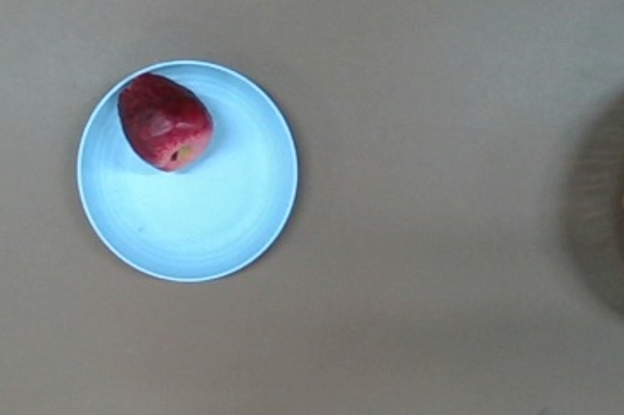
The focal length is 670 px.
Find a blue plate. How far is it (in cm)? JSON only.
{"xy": [203, 211], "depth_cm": 62.5}
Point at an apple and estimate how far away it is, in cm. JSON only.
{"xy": [166, 123], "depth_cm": 53.8}
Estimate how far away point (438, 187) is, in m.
0.627
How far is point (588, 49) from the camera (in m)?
0.605
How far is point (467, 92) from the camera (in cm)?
61.2
